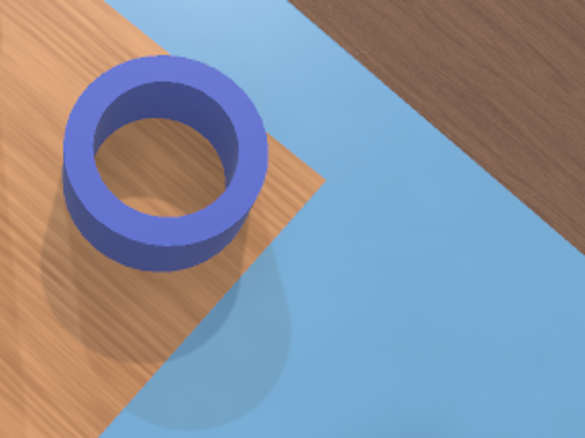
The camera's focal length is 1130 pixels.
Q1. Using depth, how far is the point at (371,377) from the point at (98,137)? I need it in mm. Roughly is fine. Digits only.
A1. 195

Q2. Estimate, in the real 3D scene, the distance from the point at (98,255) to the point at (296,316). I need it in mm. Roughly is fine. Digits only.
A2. 112

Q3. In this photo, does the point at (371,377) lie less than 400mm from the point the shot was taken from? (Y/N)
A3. N

